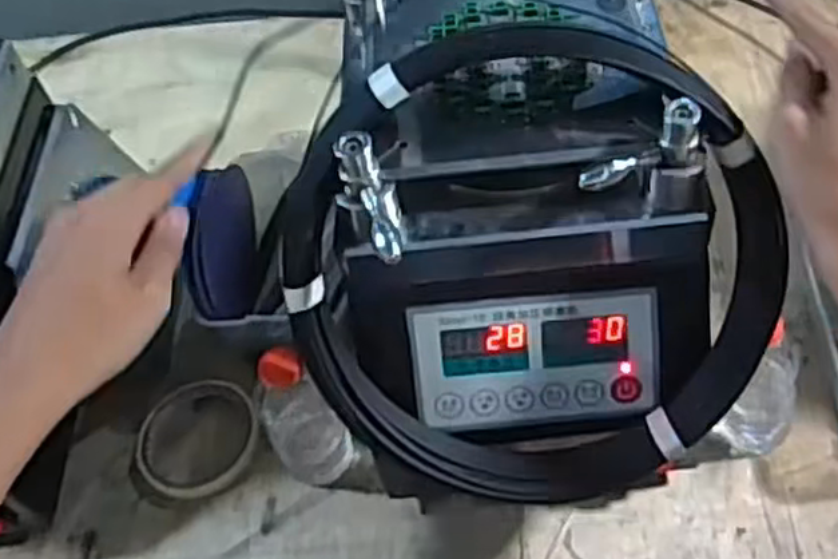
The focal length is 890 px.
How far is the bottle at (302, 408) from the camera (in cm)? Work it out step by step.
Edge pixels: (258, 361), (339, 479)
Physical size ≈ 10.0 cm
Apparent size = √((339 - 258)² + (479 - 361)²) = 143 px
Distance from the camera = focal length · physical size / apparent size = 890 · 10.0 / 143 = 62.2 cm
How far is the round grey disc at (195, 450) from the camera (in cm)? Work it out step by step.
Edge pixels: (135, 441), (258, 441)
Physical size ≈ 9.3 cm
Apparent size = 258 - 135 = 123 px
Distance from the camera = focal length · physical size / apparent size = 890 · 9.3 / 123 = 67.3 cm
